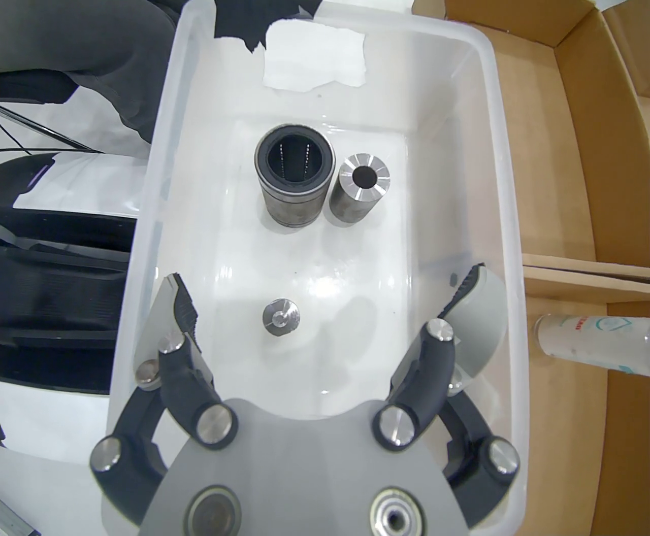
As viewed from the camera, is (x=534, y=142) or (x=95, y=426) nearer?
(x=534, y=142)

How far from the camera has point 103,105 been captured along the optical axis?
799mm

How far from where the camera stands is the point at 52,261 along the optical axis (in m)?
0.438

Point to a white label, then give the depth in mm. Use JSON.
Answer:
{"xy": [314, 58], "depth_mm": 172}

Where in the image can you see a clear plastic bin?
(499,153)

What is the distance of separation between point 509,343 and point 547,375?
0.166 meters

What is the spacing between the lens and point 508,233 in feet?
0.420

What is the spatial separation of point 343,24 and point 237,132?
12.8cm

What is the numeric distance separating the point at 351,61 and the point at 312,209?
0.368ft

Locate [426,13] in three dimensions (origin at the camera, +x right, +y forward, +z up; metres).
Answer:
(0.111, 0.228, 0.250)

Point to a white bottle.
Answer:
[594,340]

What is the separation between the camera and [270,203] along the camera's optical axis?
18.0 centimetres

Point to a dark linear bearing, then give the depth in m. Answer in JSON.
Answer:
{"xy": [294, 172], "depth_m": 0.185}

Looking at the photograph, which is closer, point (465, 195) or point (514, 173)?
point (465, 195)

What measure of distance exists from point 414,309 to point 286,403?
0.440 feet

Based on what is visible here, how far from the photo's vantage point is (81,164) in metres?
0.441

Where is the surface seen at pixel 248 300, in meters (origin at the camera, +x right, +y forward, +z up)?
(-0.060, 0.205, -0.036)

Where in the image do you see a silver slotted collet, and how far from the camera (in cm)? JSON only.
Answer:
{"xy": [359, 187], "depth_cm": 17.5}

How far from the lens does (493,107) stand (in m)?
0.142

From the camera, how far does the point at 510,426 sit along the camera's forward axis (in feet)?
0.371

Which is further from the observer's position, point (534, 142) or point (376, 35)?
point (534, 142)

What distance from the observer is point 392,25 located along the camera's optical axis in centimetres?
14.7
